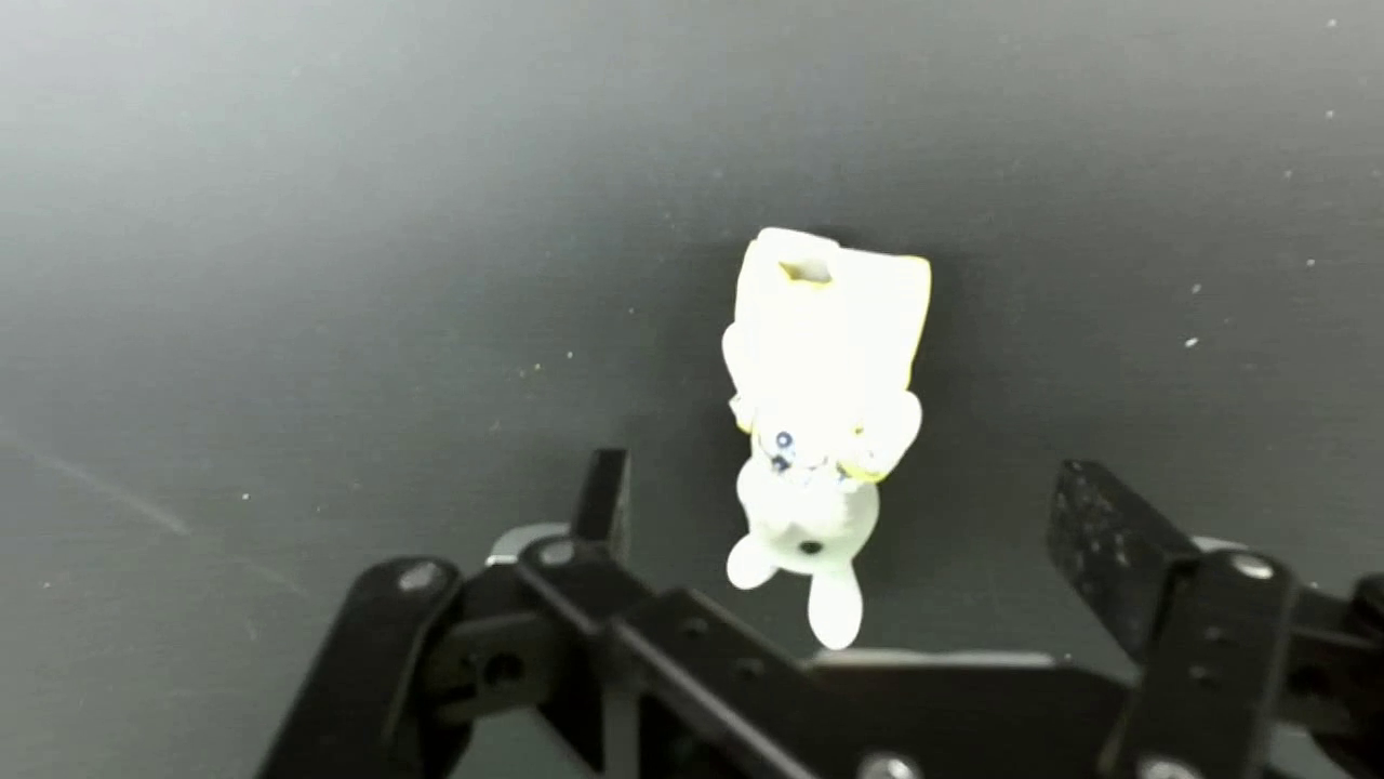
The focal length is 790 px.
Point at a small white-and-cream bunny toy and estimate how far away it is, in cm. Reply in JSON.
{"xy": [819, 344], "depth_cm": 16.4}
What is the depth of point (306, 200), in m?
0.18
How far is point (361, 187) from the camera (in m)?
0.18
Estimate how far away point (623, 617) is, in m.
0.09
